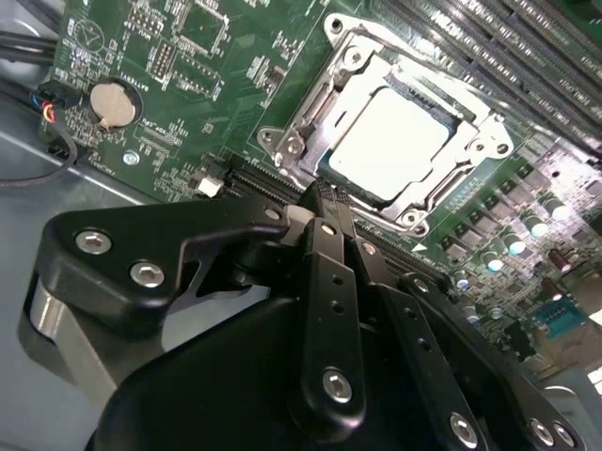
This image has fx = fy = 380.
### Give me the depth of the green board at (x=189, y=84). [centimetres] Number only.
16.3

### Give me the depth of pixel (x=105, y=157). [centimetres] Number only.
18.6

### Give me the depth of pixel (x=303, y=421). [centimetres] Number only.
5.9

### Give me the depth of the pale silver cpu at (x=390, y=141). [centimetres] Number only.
16.5

